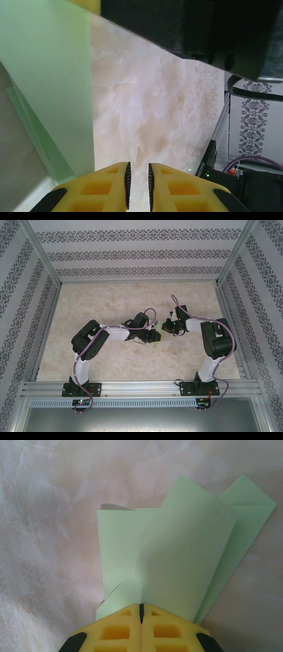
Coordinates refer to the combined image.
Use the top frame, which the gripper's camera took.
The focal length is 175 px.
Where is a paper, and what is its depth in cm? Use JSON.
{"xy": [49, 79], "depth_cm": 8.8}
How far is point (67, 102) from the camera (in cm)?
9.7
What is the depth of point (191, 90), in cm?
26.0
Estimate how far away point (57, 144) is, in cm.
9.6
